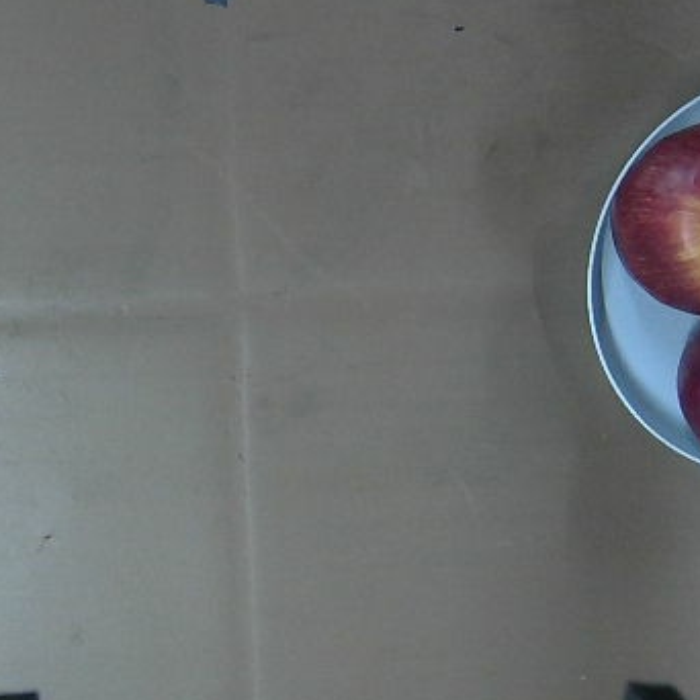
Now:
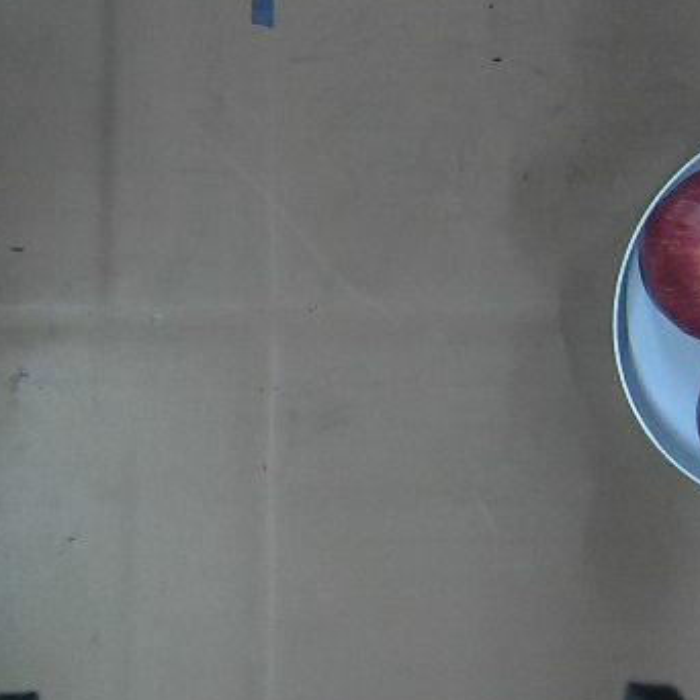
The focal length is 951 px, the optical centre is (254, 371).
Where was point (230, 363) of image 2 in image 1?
[199, 352]
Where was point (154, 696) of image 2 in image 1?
[140, 690]
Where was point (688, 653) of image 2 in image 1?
[678, 625]
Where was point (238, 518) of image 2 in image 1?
[215, 509]
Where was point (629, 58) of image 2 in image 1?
[595, 21]
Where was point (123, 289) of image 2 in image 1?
[87, 282]
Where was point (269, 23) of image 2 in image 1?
[222, 2]
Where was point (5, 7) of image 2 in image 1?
out of view
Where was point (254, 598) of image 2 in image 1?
[236, 588]
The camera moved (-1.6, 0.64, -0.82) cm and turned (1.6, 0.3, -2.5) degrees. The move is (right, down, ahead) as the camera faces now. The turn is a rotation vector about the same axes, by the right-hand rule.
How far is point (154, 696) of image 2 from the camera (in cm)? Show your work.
In image 1: (140, 690)
Lens distortion: small
Corrected for the turn = (140, 690) rotated by (-1.6, -0.3, 2.5) degrees = (119, 715)
Parallax in x = 119 - 154 = -35 px
Pixels from centre = 119 - 254 = -135 px
Depth = (focal length · move right - pixels from centre · move ahead) / parallax = (951 · (-1.6) - (-135) · (-0.82)) / (-35) = (-1521.6 - 110.7) / (-35) = -1632.3 / (-35) = 46.6 cm
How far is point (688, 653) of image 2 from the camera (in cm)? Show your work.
In image 1: (678, 625)
Lens distortion: small
Corrected for the turn = (678, 625) rotated by (-1.6, -0.3, 2.5) degrees = (663, 671)
Parallax in x = 663 - 688 = -25 px
Pixels from centre = 663 - 254 = 409 px
Depth = (focal length · move right - pixels from centre · move ahead) / parallax = (951 · (-1.6) - 409 · (-0.82)) / (-25) = (-1521.6 - (-335.38)) / (-25) = -1186.22 / (-25) = 47.4 cm
